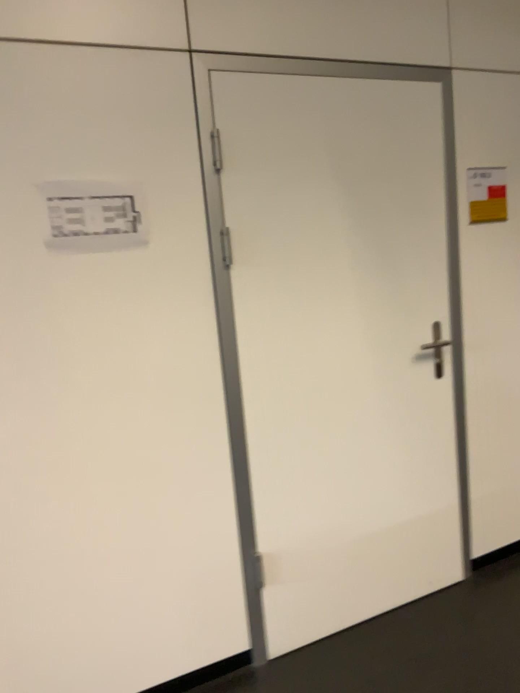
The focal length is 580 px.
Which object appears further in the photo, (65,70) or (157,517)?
(157,517)

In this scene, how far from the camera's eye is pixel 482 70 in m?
2.32

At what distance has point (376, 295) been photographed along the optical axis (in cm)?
220

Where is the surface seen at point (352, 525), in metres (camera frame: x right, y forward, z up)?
(0.35, 2.25, -0.70)

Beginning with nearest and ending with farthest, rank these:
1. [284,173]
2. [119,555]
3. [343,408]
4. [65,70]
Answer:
[65,70], [119,555], [284,173], [343,408]

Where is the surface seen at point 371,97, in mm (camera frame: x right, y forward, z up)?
(395, 2096, 887)

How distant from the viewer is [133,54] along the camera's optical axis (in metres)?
1.72

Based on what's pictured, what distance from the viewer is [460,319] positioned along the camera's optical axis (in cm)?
239

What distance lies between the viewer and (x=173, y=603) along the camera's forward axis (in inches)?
76.7

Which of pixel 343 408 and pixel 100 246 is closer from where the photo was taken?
pixel 100 246

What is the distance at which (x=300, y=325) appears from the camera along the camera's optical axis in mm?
2066

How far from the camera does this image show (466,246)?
7.75 ft

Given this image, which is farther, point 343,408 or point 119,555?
point 343,408

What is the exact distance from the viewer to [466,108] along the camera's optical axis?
7.54 feet

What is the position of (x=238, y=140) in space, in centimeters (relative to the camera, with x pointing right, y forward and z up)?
(-7, 189, 66)

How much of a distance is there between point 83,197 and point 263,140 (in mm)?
618

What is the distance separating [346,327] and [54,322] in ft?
3.36

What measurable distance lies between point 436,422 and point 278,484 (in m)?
0.74

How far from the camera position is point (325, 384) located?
2.13 metres

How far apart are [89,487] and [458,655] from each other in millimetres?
1415

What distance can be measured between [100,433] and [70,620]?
59cm

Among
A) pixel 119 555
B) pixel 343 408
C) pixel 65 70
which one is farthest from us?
pixel 343 408

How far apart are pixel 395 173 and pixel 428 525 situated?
1.43 m
